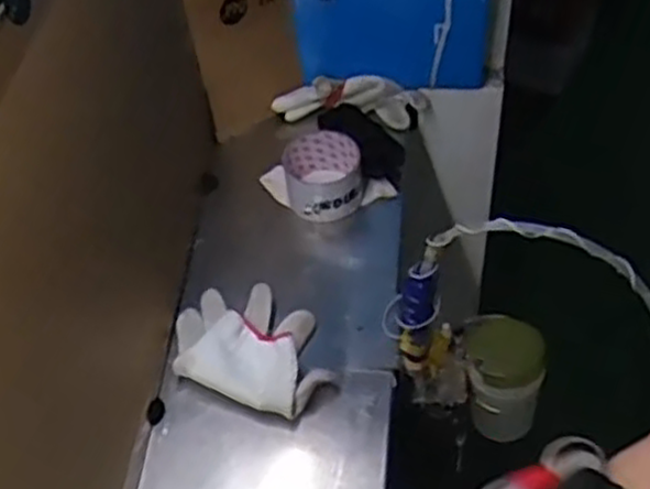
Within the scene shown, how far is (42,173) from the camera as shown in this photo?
67.9 centimetres

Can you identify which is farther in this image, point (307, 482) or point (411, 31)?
point (411, 31)

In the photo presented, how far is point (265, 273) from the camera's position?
0.839 meters

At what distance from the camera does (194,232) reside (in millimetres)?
869

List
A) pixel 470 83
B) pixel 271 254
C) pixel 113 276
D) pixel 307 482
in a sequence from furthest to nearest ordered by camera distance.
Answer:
pixel 470 83, pixel 271 254, pixel 113 276, pixel 307 482

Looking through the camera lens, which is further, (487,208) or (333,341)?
(487,208)

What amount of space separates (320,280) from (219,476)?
0.720 ft

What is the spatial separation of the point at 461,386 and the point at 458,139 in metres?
0.329

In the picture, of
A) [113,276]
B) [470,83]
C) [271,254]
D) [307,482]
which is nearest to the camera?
[307,482]

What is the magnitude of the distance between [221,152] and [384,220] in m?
0.206

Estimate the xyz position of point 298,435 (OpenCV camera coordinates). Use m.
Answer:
(-0.023, 0.165, 0.718)

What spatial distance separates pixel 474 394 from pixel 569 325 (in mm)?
527

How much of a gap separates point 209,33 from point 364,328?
343 millimetres

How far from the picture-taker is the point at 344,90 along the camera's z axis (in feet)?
3.085

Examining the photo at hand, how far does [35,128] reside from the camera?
0.650 meters

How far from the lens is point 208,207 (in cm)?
88.9

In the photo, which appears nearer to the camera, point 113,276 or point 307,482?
point 307,482

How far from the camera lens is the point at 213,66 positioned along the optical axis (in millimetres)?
894

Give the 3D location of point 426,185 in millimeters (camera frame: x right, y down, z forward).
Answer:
(126, -73, 1042)

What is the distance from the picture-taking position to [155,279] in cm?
80.4

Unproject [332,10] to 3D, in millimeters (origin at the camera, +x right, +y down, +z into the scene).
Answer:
(8, -248, 891)

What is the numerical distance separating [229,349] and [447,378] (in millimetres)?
218

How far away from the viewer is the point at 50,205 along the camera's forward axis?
27.58 inches
